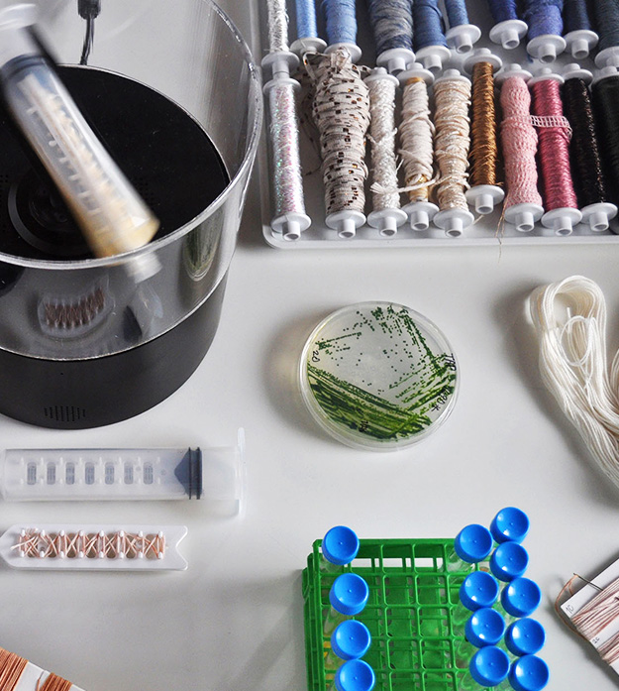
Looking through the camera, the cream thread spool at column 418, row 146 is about 746 millimetres away.
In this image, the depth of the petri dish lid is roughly 714 millimetres.
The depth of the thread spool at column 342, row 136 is 735 millimetres.
